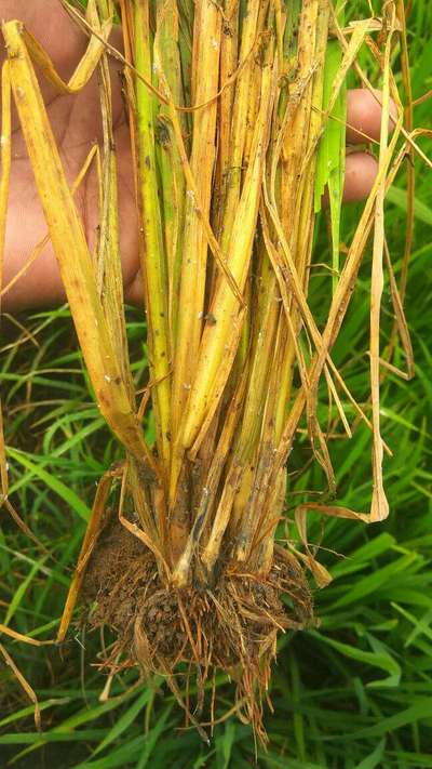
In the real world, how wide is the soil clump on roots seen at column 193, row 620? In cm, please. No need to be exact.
Roughly 7 centimetres.
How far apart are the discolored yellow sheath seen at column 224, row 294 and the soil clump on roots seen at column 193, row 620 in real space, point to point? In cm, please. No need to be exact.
Looks like 11 centimetres.
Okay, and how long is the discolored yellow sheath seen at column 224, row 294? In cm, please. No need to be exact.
13 centimetres or so.
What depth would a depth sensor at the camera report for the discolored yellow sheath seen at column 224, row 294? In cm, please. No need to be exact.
Close to 35 centimetres.
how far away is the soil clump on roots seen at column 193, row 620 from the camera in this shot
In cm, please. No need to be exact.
It's roughly 37 centimetres from the lens.
